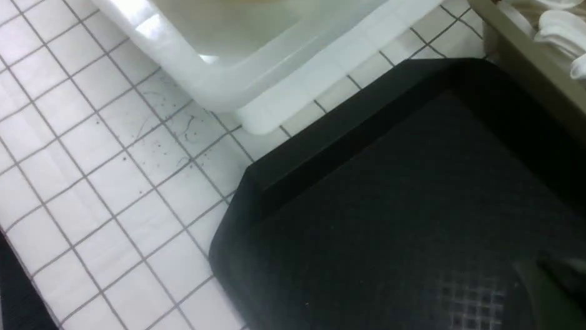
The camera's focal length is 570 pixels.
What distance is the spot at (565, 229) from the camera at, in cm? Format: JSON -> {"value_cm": 45.5}
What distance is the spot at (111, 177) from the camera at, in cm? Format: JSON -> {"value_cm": 51.3}
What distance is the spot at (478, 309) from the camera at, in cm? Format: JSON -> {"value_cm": 43.9}
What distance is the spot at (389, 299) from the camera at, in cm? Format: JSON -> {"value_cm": 44.8}
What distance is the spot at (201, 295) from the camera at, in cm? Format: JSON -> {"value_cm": 46.6}
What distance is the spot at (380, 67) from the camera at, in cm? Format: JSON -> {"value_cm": 52.7}
